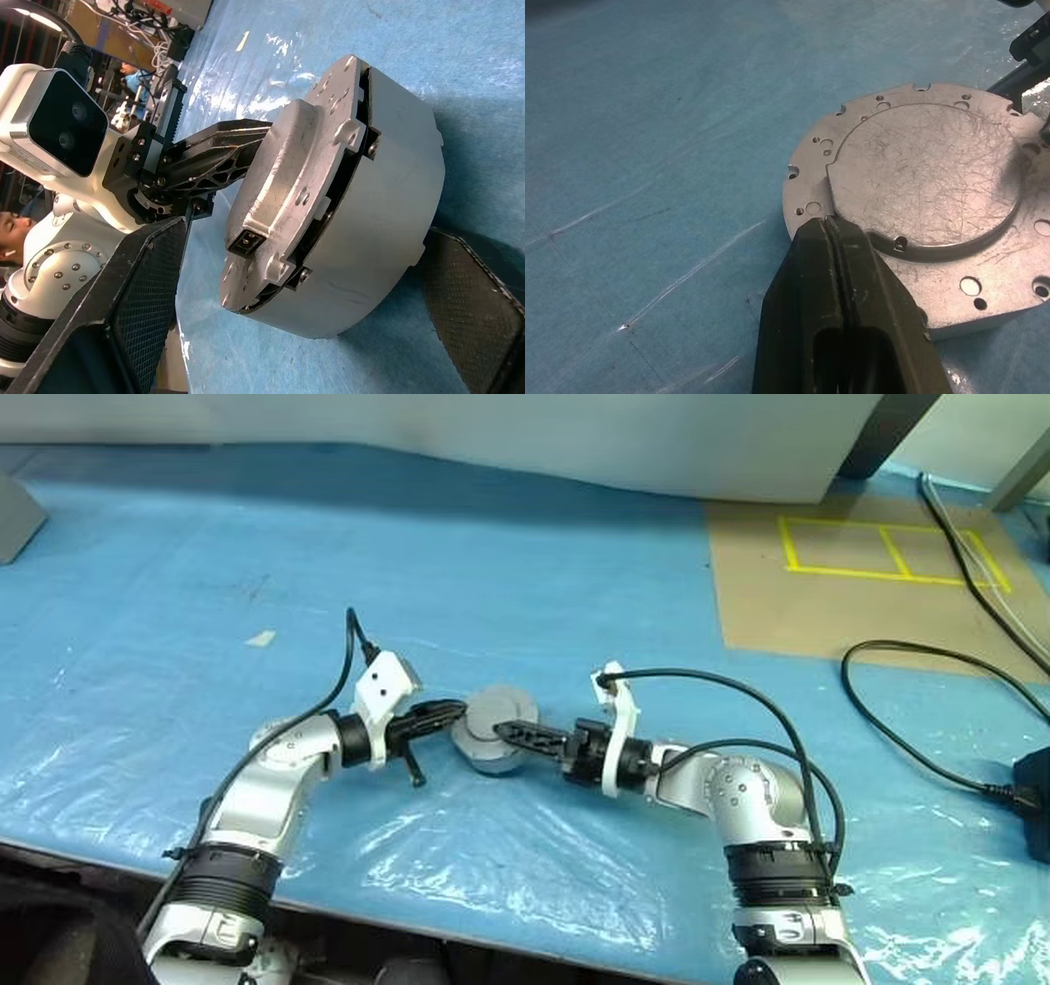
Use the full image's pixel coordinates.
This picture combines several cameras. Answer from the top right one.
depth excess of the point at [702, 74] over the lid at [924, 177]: 158 millimeters.
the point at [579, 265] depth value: 159 millimeters.
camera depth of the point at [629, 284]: 151 millimeters.
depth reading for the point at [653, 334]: 136 millimeters.
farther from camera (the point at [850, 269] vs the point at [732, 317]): The point at [732, 317].
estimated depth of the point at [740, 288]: 148 millimeters.
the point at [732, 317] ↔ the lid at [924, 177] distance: 96 millimeters.
